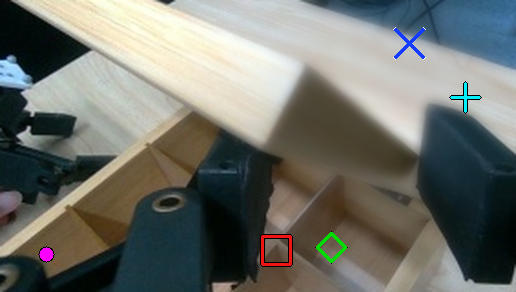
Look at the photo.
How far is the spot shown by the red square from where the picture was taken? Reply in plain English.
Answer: Close to 25.2 cm.
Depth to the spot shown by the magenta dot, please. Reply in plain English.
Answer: Somewhere near 30.7 cm.
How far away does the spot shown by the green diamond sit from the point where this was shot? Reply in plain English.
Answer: The camera is 31.1 cm from the spot shown by the green diamond.
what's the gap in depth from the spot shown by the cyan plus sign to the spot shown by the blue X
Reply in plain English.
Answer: The spot shown by the blue X is 7.6 cm farther back.
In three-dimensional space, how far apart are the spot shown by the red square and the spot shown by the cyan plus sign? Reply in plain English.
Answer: I'd say 27.1 cm.
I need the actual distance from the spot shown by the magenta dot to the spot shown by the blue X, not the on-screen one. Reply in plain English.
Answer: It's about 42.2 cm.
